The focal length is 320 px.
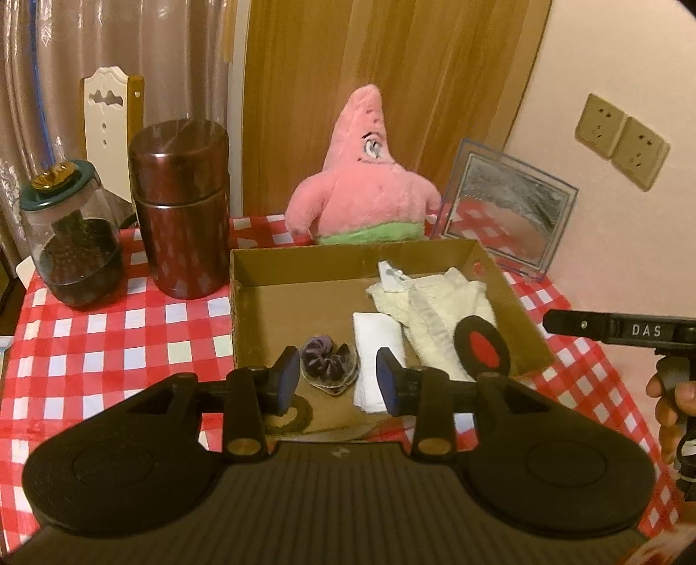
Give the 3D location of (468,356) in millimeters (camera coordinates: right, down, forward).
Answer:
(135, 85, 315)

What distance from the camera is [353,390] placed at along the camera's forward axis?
1.039ft

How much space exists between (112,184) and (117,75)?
348 millimetres

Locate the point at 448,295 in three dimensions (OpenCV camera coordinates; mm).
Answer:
(129, 23, 369)

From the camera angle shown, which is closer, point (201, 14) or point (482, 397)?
point (482, 397)

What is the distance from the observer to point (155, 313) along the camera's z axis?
0.343 m

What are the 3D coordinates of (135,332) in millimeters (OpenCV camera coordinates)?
(-236, 65, 317)

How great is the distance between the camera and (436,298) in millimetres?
367

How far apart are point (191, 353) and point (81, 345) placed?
0.145 m

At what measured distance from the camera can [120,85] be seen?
1.902 ft

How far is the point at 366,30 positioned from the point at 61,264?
0.477 meters

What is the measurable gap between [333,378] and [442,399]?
0.755 feet

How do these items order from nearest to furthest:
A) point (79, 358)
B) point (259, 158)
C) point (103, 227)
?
1. point (79, 358)
2. point (103, 227)
3. point (259, 158)

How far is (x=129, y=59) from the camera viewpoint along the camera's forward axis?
78.8 centimetres

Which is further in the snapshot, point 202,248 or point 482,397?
point 202,248

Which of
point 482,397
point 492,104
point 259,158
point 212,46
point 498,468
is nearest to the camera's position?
point 498,468

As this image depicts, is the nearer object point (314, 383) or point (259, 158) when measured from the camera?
point (314, 383)

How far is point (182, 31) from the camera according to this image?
0.784 meters

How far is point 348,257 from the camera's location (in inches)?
15.67

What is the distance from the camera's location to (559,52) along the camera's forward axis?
1.222 feet

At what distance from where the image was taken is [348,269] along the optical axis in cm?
41.1

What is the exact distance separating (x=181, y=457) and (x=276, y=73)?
42.6cm

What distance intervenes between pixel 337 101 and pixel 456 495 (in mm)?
463
